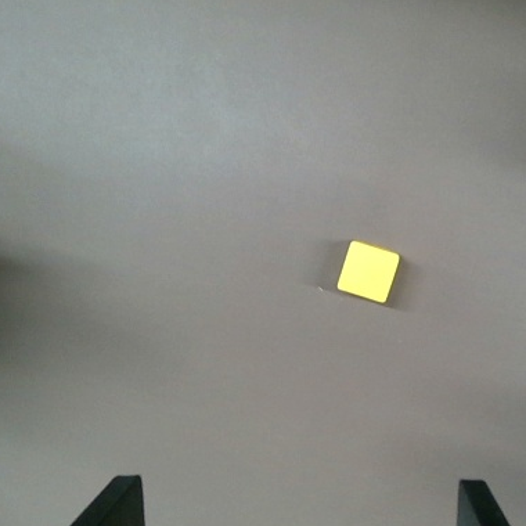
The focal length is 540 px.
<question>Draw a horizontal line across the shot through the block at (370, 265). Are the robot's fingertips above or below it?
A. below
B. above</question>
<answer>A.</answer>
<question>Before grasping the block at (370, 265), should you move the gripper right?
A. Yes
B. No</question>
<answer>A.</answer>
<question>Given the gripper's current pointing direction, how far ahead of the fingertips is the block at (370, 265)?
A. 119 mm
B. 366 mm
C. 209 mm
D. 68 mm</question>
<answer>B.</answer>
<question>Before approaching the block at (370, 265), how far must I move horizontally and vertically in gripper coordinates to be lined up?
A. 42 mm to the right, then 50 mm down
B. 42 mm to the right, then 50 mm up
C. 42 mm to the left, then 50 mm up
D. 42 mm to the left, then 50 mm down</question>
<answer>B.</answer>
